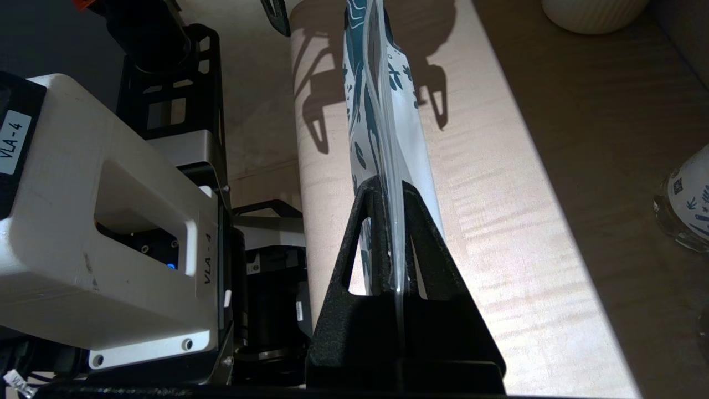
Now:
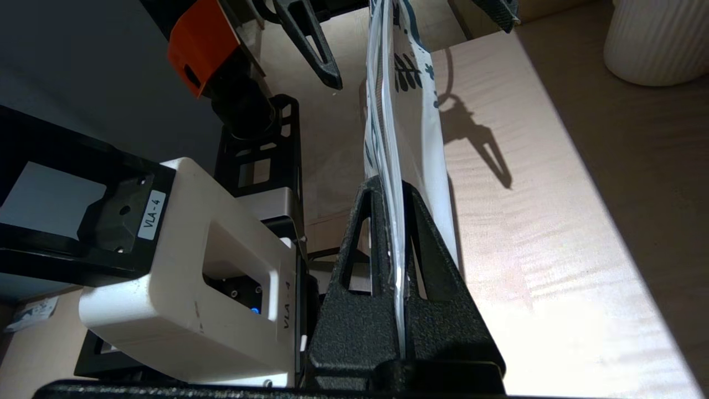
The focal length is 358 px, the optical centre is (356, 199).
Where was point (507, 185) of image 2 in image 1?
[442, 126]
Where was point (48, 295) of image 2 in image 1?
out of view
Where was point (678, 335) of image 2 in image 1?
[592, 269]
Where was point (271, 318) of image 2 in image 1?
[189, 273]
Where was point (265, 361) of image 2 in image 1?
[183, 319]
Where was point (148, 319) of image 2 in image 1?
[13, 275]
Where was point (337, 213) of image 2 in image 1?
[265, 167]
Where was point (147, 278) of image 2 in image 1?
[6, 223]
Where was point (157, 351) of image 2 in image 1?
[38, 316]
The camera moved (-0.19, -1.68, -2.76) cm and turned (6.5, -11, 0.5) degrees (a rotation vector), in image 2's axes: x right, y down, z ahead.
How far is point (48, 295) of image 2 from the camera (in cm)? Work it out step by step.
Same point in image 1: out of view, so can't triangulate
Estimated depth ≈ 174.8 cm
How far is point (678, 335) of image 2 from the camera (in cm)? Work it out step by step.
Same point in image 1: (592, 269)
Lens distortion: small
Corrected for the turn = (592, 269) rotated by (-6.5, 11, -0.5) degrees = (718, 326)
Shift in x = 718 - 678 = 40 px
Pixels from centre = 718 - 356 = 362 px
Depth = (focal length * move right - pixels from centre * move ahead) / shift = (358 * (-0.19) - 362 * (-2.76)) / 40 = (-68.02 - (-999.12)) / 40 = 931.1 / 40 = 23.3 cm
